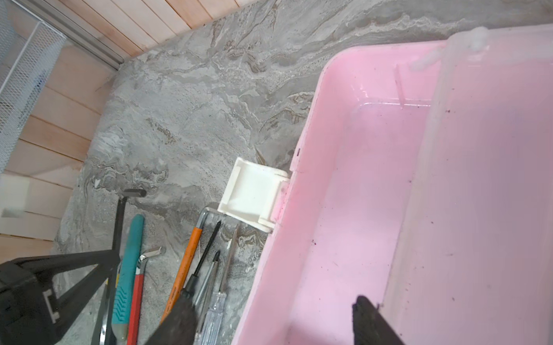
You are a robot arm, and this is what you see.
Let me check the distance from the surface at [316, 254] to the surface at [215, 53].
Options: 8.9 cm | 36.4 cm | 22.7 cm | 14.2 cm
36.4 cm
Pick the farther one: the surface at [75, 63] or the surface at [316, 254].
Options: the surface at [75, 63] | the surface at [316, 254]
the surface at [75, 63]
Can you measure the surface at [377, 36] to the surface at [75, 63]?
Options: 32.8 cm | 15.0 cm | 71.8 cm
71.8 cm
